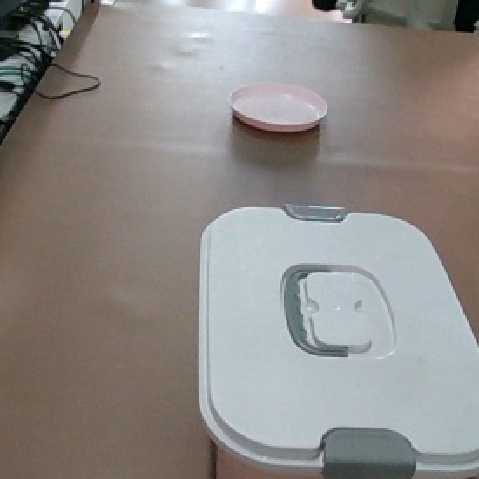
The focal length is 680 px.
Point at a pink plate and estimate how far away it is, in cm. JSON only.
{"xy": [279, 105], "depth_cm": 126.2}
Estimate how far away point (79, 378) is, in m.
0.723
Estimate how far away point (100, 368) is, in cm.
73.7
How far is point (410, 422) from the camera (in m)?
0.493
